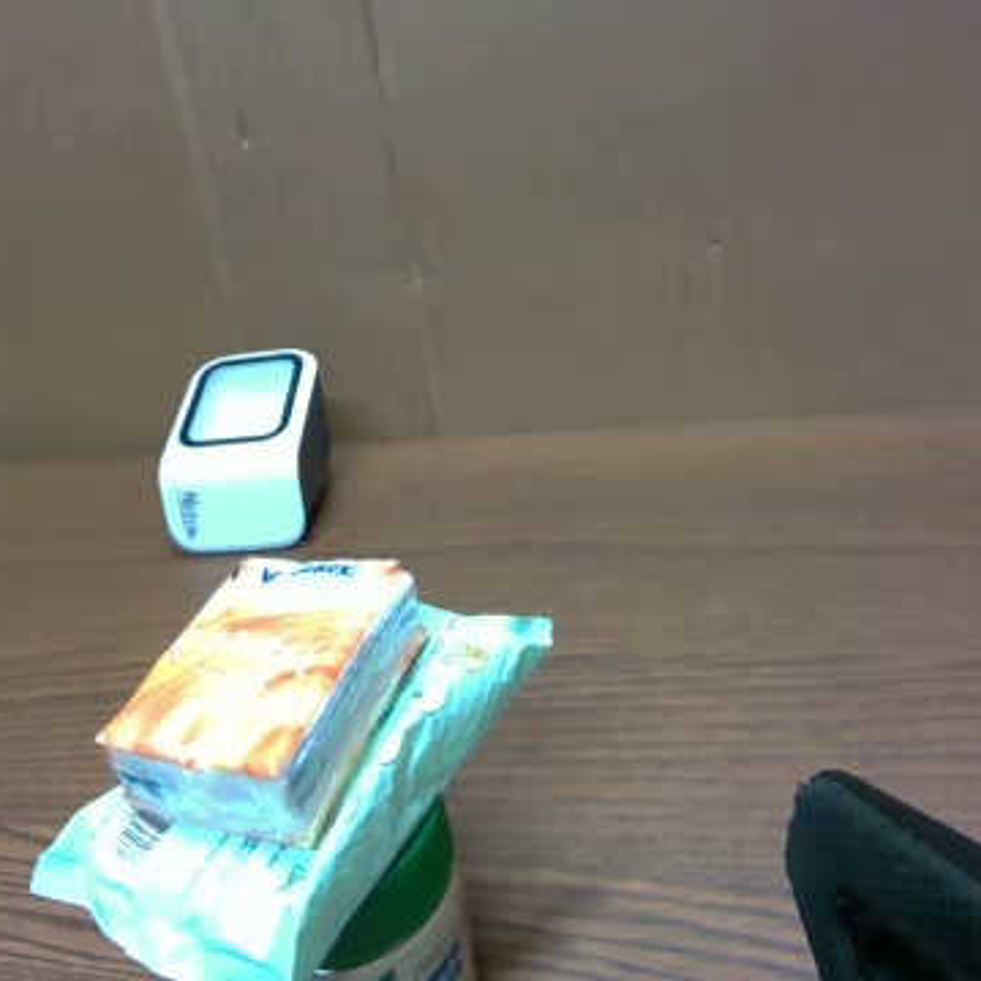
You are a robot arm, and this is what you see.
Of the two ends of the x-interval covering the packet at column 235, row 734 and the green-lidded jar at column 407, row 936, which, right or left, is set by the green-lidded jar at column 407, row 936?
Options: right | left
right
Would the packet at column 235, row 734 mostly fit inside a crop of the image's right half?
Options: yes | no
no
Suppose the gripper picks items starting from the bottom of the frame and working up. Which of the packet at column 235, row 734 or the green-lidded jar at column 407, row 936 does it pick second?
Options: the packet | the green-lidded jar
the packet
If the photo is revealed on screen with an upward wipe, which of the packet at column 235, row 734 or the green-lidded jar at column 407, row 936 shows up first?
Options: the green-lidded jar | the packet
the green-lidded jar
